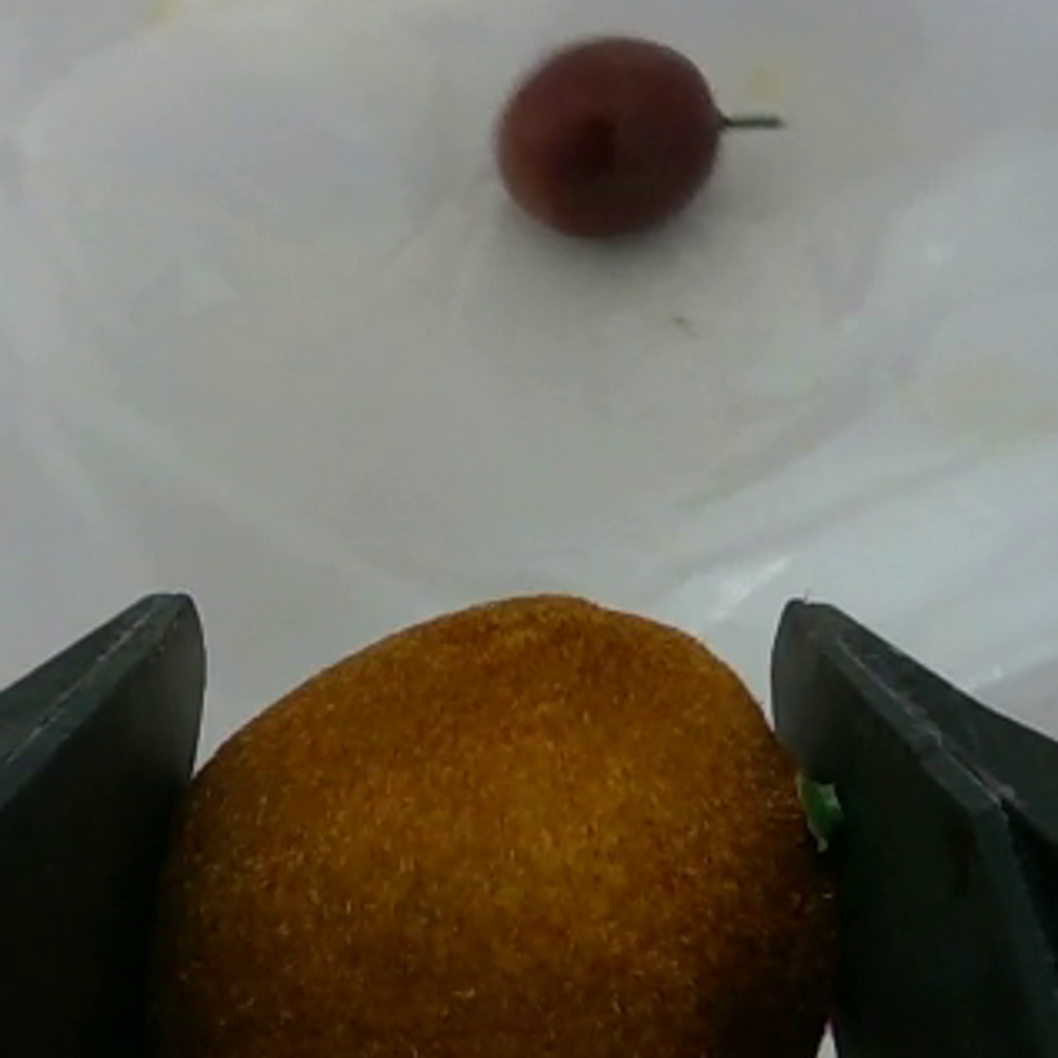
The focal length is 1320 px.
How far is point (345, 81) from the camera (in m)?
0.47
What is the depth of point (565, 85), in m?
0.38
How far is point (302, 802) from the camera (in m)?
0.14
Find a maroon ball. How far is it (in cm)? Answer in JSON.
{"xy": [612, 125], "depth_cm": 37.4}
